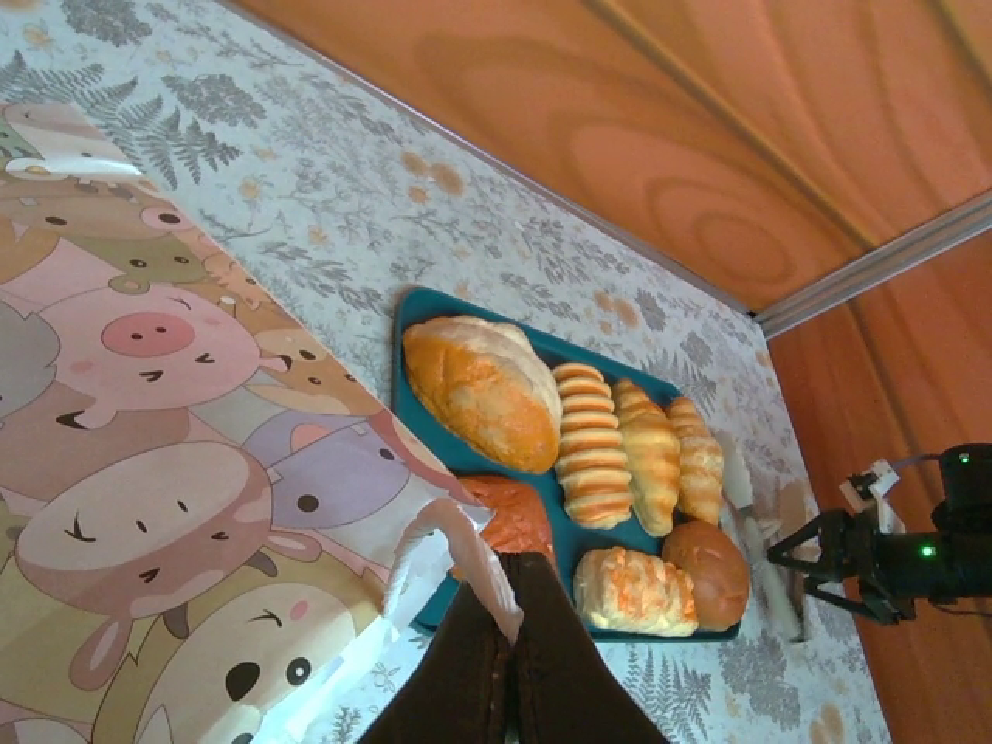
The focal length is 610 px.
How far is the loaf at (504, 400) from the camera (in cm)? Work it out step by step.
Physical span ≈ 14.2 cm
Edge pixels: (426, 322), (557, 453)
Apparent span = √((557 - 426)² + (453 - 322)²) = 185 px
Depth = focal length × physical span / apparent span = 610 × 14.2 / 185 = 46.8 cm
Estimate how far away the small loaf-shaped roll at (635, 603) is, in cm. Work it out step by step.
Physical span ≈ 5.8 cm
Edge pixels: (632, 632), (642, 553)
Apparent span = √((642 - 632)² + (632 - 553)²) = 80 px
Depth = focal length × physical span / apparent span = 610 × 5.8 / 80 = 44.2 cm
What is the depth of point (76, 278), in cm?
19.0
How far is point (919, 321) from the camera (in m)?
0.836
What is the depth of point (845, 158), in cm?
74.9
